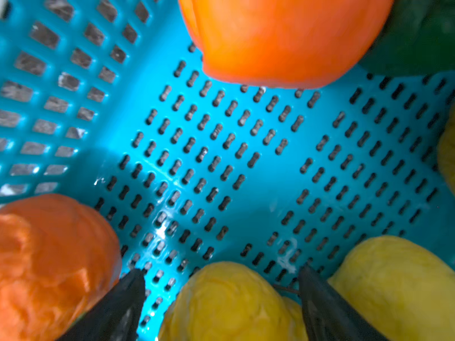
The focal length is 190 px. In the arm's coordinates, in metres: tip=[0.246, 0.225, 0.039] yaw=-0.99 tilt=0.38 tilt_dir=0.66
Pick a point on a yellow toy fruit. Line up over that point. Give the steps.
Yellow toy fruit: pixel (408, 294)
Spot straight below the gripper: (219, 277)
Error right in the image ≈ 0.073 m
Error up in the image ≈ 0.006 m (measured in the arm's xy plane; from this camera angle, the point appears below the landing spot)
Image right, in the arm's axes = (cos(yaw), sin(yaw)) = (cos(-0.99), sin(-0.99)) = (0.549, -0.836)
Image up, in the arm's axes = (-sin(yaw), cos(yaw)) = (0.836, 0.549)
Move = error right × image right + error up × image up = 0.073 × (0.549, -0.836) + 0.006 × (0.836, 0.549) = (0.045, -0.058) m
Target = tip + move = (0.246, 0.225) + (0.045, -0.058) = (0.291, 0.167) m
Distance to move = √(0.045² + (-0.058)²) = 0.073 m
Lined up already (within 0.02 m)? 0.073 ≥ 0.02, so no
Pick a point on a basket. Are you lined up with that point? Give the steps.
Basket: pixel (256, 176)
Spot straight below the gripper: (219, 277)
Error right in the image ≈ 0.022 m
Error up in the image ≈ 0.043 m
Image right, in the arm's axes = (cos(yaw), sin(yaw)) = (cos(-0.99), sin(-0.99)) = (0.549, -0.836)
Image up, in the arm's axes = (-sin(yaw), cos(yaw)) = (0.836, 0.549)
Move = error right × image right + error up × image up = 0.022 × (0.549, -0.836) + 0.043 × (0.836, 0.549) = (0.048, 0.005) m
Target = tip + move = (0.246, 0.225) + (0.048, 0.005) = (0.294, 0.230) m
Distance to move = √(0.048² + 0.005²) = 0.048 m
Lined up (within 0.02 m)? 0.048 ≥ 0.02, so no
